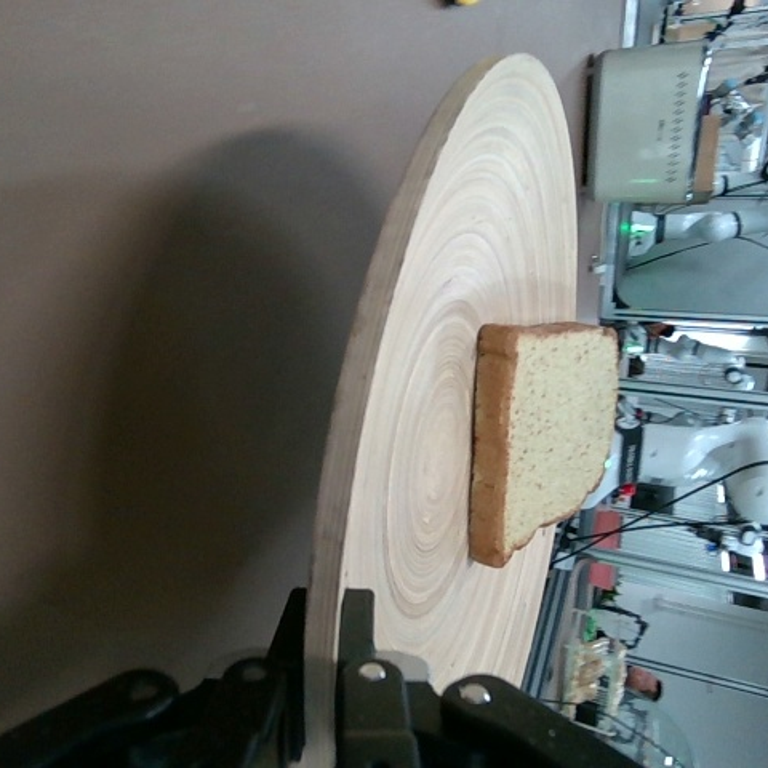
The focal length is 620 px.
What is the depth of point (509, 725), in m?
0.100
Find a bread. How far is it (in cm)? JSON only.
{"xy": [546, 376], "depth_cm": 29.6}
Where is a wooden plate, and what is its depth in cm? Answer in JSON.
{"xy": [476, 252], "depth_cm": 24.2}
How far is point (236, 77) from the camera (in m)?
0.215
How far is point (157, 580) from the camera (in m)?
0.206
